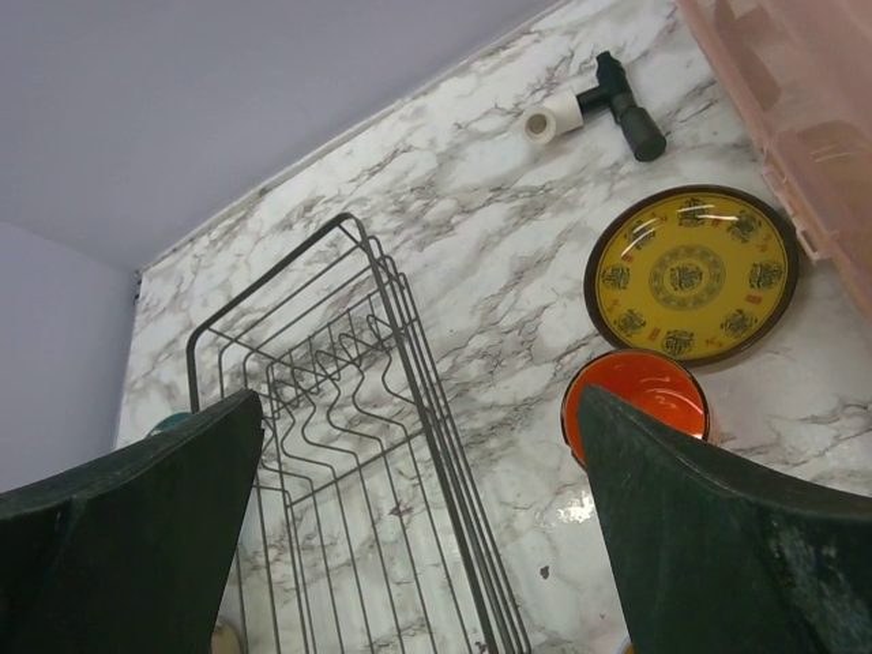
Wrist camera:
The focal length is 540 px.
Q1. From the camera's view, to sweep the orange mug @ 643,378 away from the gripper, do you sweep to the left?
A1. no

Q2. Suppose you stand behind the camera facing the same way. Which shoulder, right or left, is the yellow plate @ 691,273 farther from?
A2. left

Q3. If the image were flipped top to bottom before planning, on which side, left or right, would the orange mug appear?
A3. right

